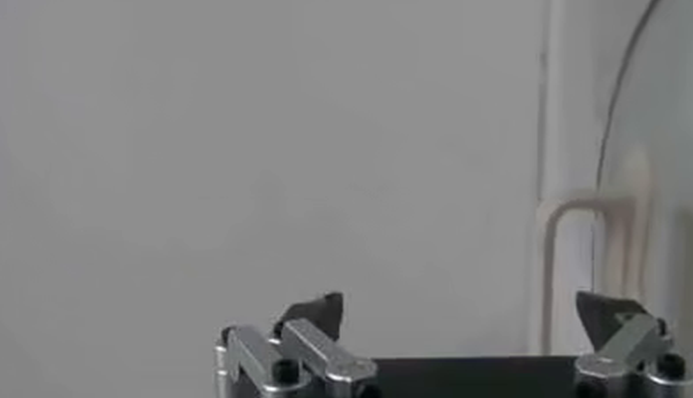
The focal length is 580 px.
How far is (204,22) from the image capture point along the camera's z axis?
2.083ft

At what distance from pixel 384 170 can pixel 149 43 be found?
0.941 feet

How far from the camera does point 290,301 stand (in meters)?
0.677

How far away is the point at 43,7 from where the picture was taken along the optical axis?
2.173 feet

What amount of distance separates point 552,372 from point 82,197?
63.7 centimetres

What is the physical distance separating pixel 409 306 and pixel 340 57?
28.4cm

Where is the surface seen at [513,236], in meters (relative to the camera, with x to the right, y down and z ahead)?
(0.184, 0.041, 0.623)

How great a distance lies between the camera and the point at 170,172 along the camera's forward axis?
26.40 inches

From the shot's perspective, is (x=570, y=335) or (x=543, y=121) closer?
(x=570, y=335)

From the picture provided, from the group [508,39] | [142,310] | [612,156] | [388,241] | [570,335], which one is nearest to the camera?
[612,156]

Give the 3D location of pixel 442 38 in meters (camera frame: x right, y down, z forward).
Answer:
(0.102, -0.170, 0.599)

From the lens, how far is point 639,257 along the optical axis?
230mm

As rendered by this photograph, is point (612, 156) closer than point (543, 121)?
Yes

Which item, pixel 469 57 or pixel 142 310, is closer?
pixel 469 57

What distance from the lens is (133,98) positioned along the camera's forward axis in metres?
0.662

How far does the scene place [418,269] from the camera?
0.646m

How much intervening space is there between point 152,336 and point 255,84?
313 millimetres

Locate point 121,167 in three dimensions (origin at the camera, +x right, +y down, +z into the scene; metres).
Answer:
(-0.245, -0.036, 0.679)

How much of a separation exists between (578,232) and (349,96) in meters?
0.290

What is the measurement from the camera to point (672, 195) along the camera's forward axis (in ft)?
0.866

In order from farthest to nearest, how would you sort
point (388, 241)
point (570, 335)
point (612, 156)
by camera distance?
1. point (388, 241)
2. point (570, 335)
3. point (612, 156)

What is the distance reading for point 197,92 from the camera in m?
0.650

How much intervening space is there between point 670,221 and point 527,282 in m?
0.374
